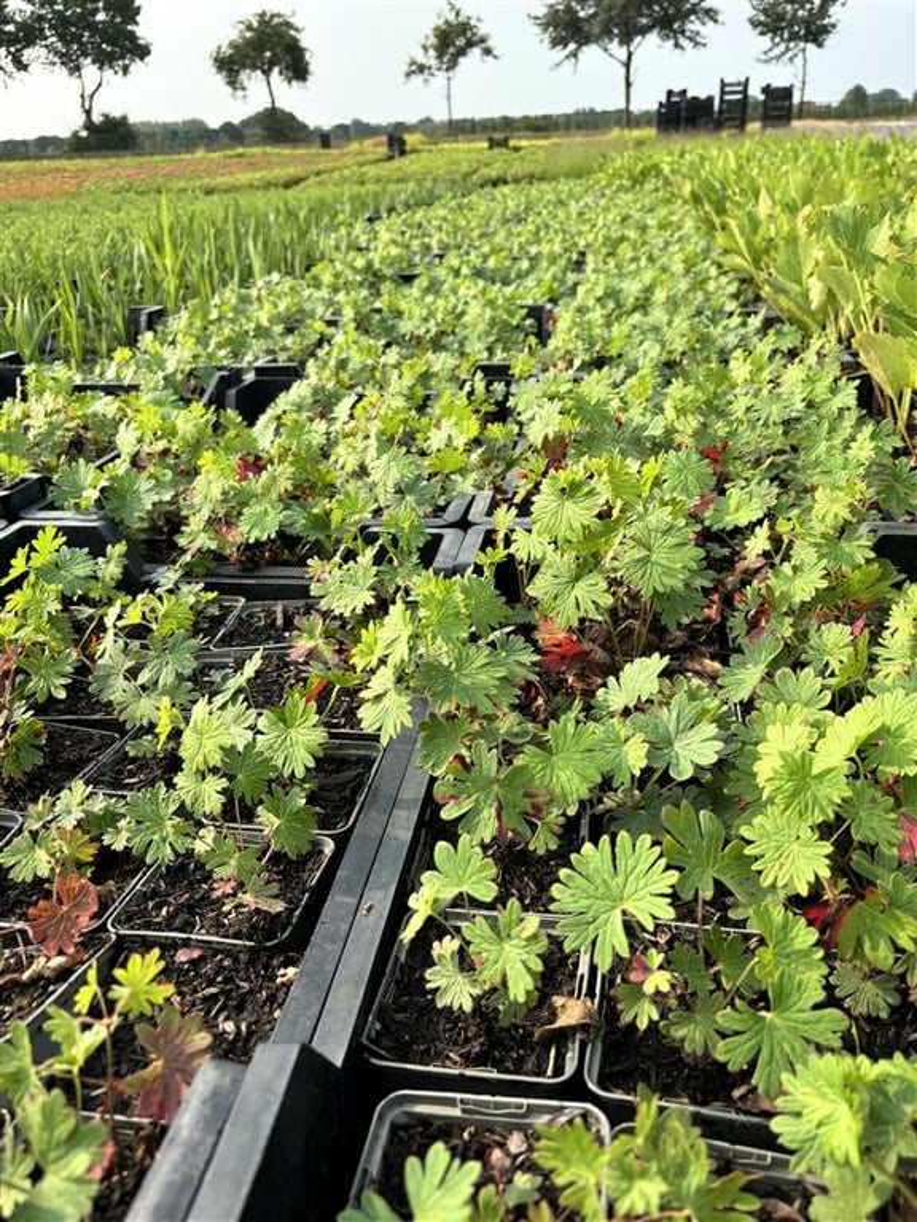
From where this photo was taken, how far away is the black nursery pot at (452, 1128)? Roughly is fine. Reply in plain English.
It's roughly 50 centimetres from the lens.
